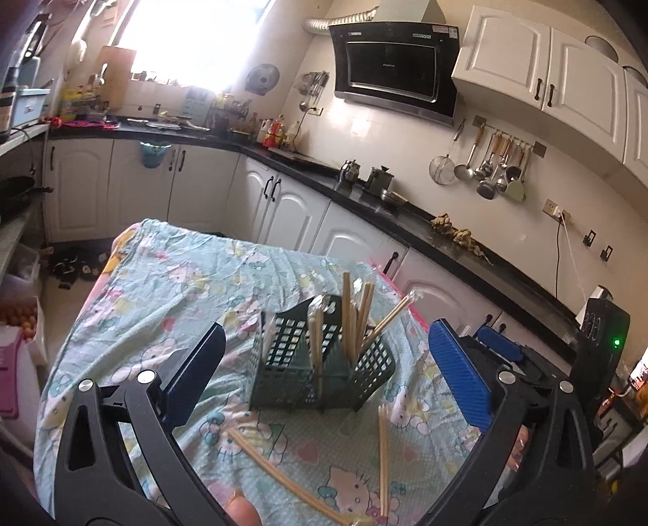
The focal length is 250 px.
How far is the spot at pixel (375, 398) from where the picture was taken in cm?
36.5 cm
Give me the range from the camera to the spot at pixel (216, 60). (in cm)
133.7 cm
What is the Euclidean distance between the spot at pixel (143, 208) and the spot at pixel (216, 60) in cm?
126.0 cm
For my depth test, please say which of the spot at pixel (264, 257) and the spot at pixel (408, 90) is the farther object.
the spot at pixel (408, 90)
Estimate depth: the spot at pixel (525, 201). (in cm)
91.7 cm
